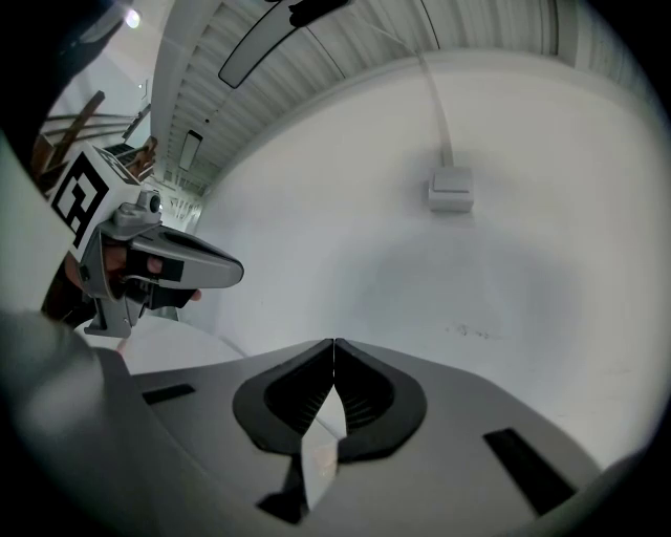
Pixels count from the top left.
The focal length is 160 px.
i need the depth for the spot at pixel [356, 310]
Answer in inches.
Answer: 13.0 inches.
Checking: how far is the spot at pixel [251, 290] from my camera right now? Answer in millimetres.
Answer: 582 millimetres.
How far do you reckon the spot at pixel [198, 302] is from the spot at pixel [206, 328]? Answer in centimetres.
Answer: 33.5 centimetres.
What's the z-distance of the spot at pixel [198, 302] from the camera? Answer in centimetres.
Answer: 101.2 centimetres.
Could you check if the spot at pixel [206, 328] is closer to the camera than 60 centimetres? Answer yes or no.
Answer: No.
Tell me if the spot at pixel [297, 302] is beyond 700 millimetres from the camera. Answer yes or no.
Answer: No.
